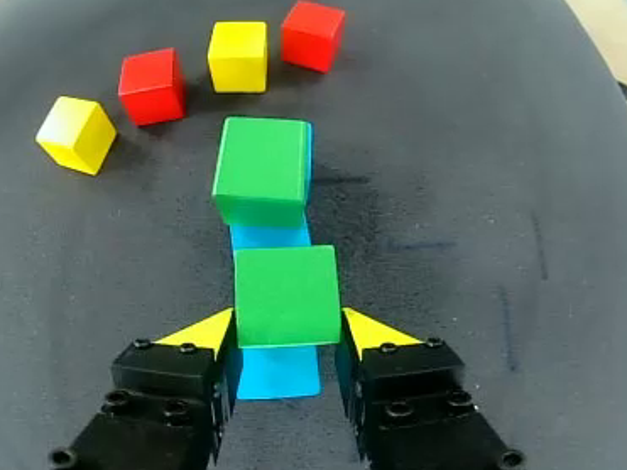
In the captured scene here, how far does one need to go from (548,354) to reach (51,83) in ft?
1.174

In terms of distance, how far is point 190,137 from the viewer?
0.591 feet

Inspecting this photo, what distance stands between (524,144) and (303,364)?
187mm

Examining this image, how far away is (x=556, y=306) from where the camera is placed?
16.4 centimetres

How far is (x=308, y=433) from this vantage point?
14.0cm

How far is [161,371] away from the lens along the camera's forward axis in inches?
2.76

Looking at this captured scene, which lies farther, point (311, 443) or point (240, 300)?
point (311, 443)

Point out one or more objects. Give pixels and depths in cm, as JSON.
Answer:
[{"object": "blue cube", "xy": [278, 369], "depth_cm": 12.1}]

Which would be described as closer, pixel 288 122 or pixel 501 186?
pixel 288 122

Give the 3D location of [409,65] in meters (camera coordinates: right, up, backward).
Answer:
(0.064, 0.109, -0.208)

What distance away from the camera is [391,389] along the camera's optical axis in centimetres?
7.3

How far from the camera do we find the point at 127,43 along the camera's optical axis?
7.88 inches

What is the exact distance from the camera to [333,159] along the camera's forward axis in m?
0.182

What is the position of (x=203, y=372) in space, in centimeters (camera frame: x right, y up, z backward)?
(-2.3, -3.1, -7.2)

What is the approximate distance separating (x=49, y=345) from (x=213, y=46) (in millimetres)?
181

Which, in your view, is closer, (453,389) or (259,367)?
(453,389)

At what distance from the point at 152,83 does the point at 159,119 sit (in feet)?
0.083

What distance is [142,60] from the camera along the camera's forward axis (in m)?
0.161
